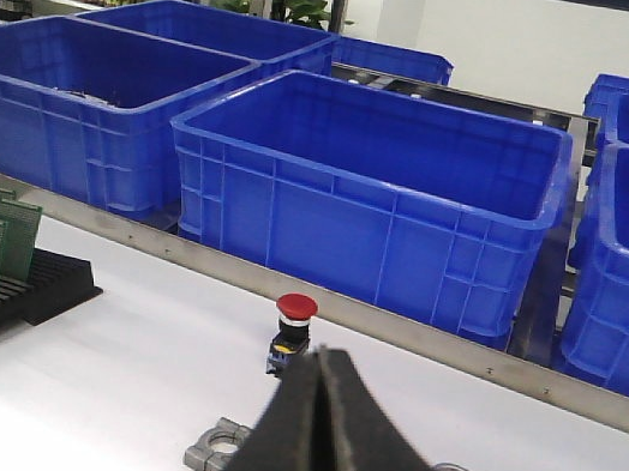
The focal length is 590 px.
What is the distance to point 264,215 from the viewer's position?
2.085 feet

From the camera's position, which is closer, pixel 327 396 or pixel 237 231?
pixel 327 396

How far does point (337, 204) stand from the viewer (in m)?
0.587

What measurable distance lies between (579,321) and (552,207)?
0.350 ft

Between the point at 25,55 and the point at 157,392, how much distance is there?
2.306 ft

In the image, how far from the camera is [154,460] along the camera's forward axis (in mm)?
437

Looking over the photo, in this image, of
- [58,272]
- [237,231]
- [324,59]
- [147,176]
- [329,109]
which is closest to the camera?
[58,272]

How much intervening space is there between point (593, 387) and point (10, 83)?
28.39 inches

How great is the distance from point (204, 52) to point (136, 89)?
157 millimetres

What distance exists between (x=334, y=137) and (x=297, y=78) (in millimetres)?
99

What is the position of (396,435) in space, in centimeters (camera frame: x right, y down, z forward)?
(1.2, 2.8, 8.3)

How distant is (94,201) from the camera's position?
2.461ft

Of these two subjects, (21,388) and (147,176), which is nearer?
(21,388)

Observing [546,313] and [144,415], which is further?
[546,313]

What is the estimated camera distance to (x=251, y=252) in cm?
66.4

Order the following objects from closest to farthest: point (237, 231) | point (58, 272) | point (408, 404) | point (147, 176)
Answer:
1. point (408, 404)
2. point (58, 272)
3. point (237, 231)
4. point (147, 176)

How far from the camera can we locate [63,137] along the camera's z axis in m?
0.725

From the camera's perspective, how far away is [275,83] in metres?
0.839

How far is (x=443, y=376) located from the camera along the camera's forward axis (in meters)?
0.579

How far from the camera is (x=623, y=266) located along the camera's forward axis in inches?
19.27

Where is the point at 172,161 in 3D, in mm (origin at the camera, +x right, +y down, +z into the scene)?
(-186, -97, 769)

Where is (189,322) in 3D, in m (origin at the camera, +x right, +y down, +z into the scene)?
(-0.130, 0.091, 0.609)

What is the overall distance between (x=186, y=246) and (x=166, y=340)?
15.6 centimetres
